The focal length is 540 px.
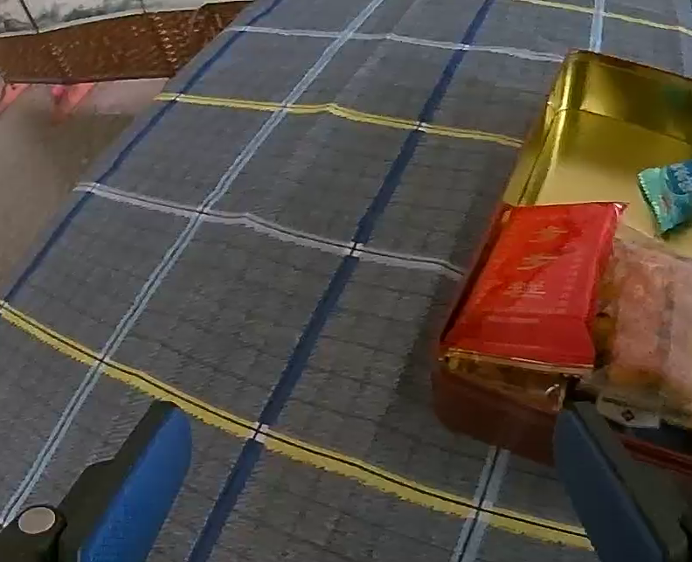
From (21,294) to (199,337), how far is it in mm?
146

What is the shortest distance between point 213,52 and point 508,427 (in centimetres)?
40.8

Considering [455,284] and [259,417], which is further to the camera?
[455,284]

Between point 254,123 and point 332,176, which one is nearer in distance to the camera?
point 332,176

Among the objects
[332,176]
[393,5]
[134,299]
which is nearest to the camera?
[134,299]

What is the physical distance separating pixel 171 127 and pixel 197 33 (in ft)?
3.70

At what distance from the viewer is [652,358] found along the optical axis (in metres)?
0.16

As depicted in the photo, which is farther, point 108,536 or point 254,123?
point 254,123

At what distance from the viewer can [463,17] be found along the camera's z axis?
424mm

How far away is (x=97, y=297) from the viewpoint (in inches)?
11.71

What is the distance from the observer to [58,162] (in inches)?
60.00

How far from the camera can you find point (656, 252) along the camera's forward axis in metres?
0.20

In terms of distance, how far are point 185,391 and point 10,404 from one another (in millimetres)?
116

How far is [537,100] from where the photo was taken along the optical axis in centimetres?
34.2

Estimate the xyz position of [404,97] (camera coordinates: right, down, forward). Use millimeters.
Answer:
(40, -129, 363)

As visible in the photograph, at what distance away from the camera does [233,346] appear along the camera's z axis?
264 mm

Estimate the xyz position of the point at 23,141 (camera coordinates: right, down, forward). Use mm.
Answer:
(-1178, -494, 1655)

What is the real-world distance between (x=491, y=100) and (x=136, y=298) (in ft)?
0.87

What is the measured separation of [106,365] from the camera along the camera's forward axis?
26.9cm

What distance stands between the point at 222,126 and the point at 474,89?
185 millimetres

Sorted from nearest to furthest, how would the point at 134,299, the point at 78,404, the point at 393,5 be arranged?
the point at 78,404 → the point at 134,299 → the point at 393,5

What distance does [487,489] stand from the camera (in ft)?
0.67

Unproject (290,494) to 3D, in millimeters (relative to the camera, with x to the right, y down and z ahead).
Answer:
(-24, 91, 216)
